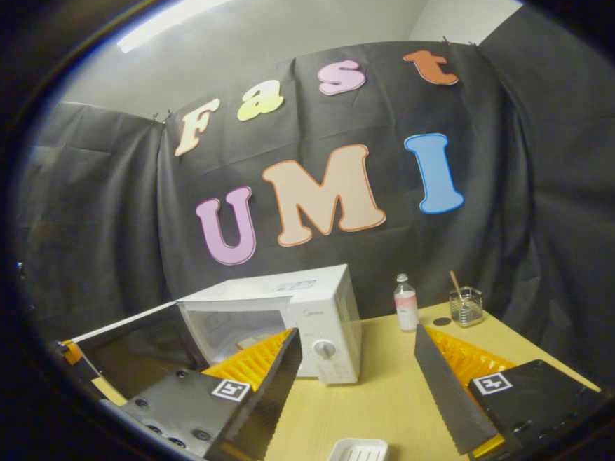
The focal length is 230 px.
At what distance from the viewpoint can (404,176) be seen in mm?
660

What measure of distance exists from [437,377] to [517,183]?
872mm

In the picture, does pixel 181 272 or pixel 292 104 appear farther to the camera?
pixel 181 272

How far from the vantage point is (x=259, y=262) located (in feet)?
2.618

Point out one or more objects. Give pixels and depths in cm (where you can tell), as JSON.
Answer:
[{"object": "small bottle", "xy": [403, 311], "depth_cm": 56.7}, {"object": "white ribbed tray", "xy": [356, 460]}, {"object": "microwave", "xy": [317, 307], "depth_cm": 36.9}, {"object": "stick", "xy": [456, 283], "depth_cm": 55.1}]

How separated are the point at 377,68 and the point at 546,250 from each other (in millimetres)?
1050

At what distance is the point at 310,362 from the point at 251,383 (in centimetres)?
37.9

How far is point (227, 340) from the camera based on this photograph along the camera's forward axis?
575 millimetres

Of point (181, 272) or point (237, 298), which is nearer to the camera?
point (237, 298)

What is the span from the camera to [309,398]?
0.340 metres

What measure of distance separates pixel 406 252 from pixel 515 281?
0.513 metres

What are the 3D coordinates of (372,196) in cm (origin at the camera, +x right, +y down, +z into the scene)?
(19.9, -12.3, 68.6)

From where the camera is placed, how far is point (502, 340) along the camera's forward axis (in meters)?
0.319

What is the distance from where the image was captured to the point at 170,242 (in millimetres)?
936

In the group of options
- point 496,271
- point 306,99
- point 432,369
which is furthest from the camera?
point 306,99

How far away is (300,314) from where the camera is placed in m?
0.377

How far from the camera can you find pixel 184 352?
1.349ft

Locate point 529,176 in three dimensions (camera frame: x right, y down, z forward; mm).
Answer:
(786, -242, 508)
